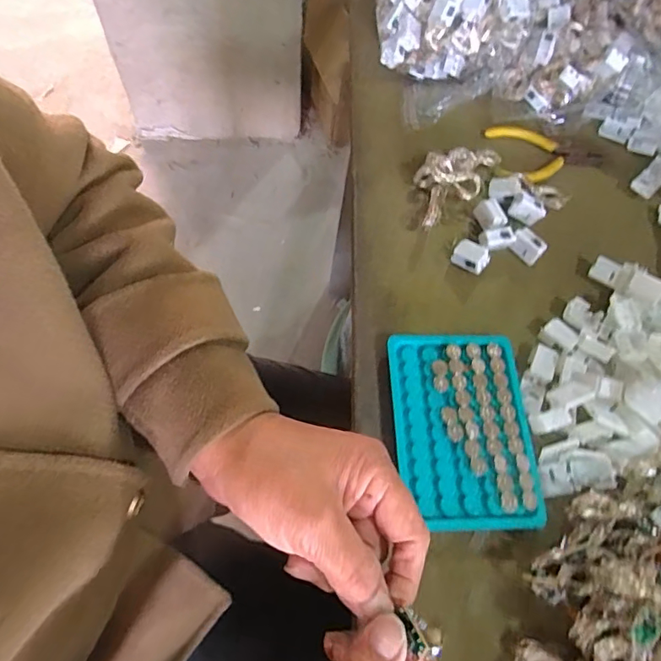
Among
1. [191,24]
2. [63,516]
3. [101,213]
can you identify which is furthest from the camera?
[191,24]

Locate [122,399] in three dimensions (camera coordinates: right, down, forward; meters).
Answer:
(-0.112, 0.036, 0.262)

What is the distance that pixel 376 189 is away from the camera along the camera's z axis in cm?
42.4

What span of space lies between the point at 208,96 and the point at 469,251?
1026mm

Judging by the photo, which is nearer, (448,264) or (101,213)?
(101,213)

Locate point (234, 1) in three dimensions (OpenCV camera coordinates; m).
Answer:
(-0.199, -0.681, 0.939)

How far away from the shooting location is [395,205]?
0.416 m

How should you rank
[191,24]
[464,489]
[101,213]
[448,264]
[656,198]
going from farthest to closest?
[191,24]
[656,198]
[448,264]
[464,489]
[101,213]

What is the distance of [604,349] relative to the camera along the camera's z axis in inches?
14.09

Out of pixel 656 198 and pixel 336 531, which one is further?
pixel 656 198

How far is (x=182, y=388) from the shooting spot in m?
0.244

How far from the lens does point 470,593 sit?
312 mm

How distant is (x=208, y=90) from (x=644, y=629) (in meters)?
1.250

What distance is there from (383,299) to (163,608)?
0.907 ft

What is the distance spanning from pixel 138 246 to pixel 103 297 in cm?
3.7

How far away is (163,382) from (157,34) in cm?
105.7

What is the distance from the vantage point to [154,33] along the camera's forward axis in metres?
1.000

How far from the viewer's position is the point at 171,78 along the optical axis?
3.628 ft

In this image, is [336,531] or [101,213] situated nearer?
[336,531]

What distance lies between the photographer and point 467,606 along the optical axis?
0.309 m

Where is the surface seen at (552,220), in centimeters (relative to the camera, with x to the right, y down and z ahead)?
(19.9, -9.9, 42.5)

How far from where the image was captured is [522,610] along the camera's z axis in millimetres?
312

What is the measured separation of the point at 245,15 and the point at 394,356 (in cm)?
94.9
